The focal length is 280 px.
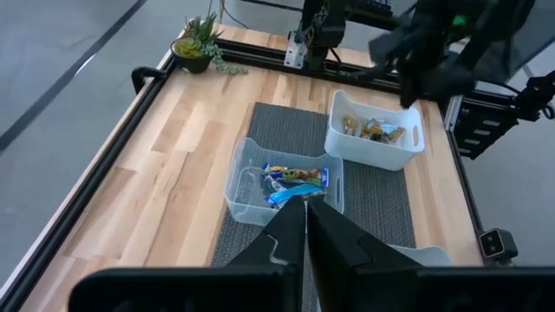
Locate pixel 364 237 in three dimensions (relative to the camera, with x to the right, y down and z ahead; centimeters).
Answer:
(2.1, 2.0, 7.1)

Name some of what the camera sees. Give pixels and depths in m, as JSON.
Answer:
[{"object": "small green plant", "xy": [199, 39], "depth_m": 0.687}]

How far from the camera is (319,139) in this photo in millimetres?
644

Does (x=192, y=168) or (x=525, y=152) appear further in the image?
(x=525, y=152)

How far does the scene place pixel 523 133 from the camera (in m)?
2.03

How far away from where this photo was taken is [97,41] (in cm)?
209.1

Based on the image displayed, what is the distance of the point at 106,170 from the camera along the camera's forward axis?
1.739 ft

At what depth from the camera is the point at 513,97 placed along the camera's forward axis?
0.80 meters

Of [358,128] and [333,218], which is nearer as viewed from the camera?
[333,218]

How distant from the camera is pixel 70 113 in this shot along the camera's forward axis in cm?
166.5

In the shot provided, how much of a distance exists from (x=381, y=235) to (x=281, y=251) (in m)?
0.51

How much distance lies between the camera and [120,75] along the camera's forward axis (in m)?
1.90

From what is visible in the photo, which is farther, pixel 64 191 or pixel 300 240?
pixel 64 191

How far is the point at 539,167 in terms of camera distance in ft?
6.05

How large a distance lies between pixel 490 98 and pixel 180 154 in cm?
84.7

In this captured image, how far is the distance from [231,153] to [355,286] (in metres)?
0.55

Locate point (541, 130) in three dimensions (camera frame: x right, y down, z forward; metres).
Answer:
(1.949, -0.210, 2.069)

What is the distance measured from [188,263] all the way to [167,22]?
243.3 cm
